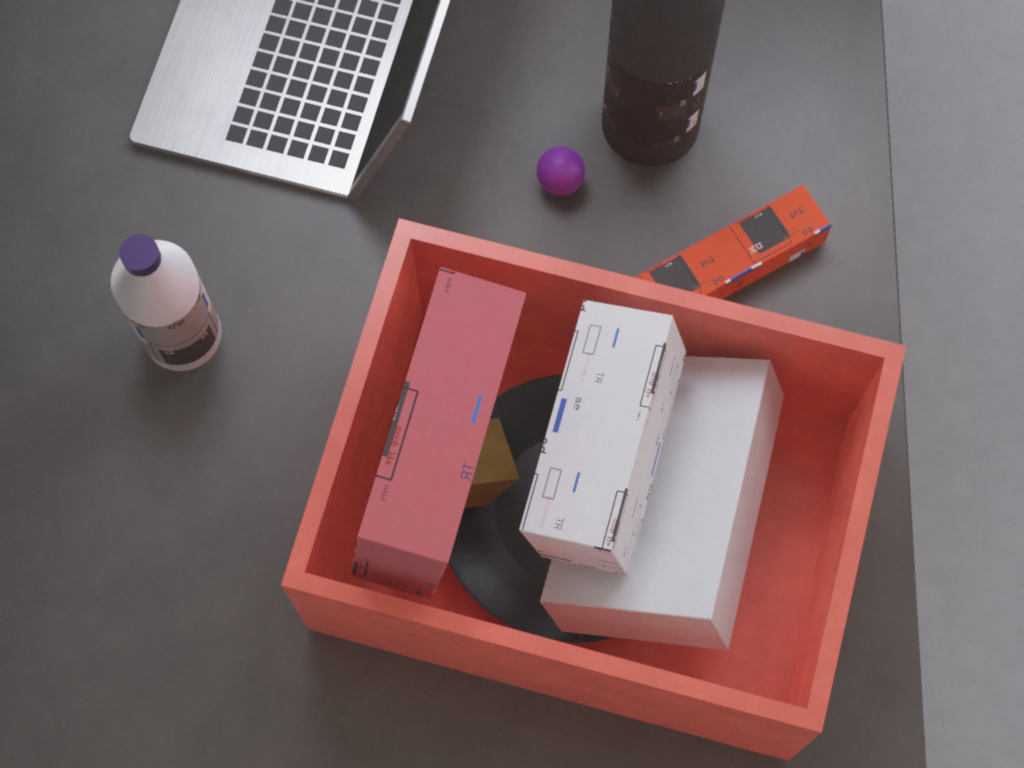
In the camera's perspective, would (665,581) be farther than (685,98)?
No

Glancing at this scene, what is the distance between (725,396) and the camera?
138.7 centimetres

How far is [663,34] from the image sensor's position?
53.62 inches

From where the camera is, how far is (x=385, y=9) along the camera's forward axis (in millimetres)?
1620

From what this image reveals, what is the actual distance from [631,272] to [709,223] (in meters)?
0.08

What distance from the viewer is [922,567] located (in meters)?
2.34

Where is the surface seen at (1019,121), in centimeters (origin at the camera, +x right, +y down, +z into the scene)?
(72.5, -37.5, 254.5)

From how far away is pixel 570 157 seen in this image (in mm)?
1540

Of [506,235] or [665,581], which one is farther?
[506,235]

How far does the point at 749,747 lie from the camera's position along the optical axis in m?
1.41

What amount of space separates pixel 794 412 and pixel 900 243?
3.447 ft

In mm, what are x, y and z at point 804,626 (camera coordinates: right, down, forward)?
(234, 194, 1422)

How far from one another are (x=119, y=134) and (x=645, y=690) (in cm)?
70.3

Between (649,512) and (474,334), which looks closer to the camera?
(474,334)

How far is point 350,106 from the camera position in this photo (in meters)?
1.59

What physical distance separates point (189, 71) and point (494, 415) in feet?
1.41

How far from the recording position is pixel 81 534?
147.9 cm
